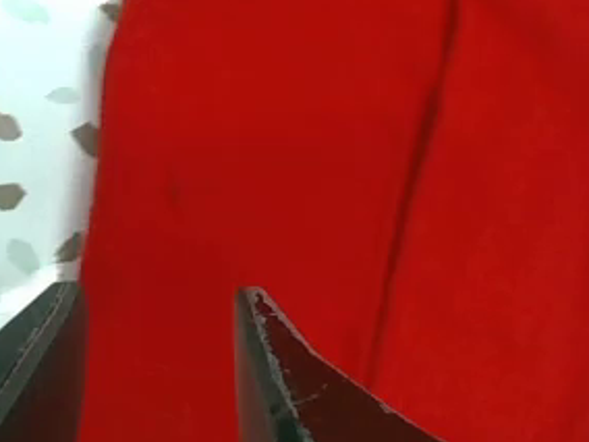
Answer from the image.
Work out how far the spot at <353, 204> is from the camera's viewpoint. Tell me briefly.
Roughly 26.3 centimetres from the viewpoint.
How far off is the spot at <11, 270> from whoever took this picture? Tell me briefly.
22.2 centimetres from the camera.
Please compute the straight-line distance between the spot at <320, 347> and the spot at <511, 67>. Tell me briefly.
Approximately 11.6 centimetres.
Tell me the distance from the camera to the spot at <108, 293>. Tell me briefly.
Estimated at 23.0 centimetres.
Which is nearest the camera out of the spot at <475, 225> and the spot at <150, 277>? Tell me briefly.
That's the spot at <150, 277>.
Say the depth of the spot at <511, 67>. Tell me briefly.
Around 28.4 centimetres.
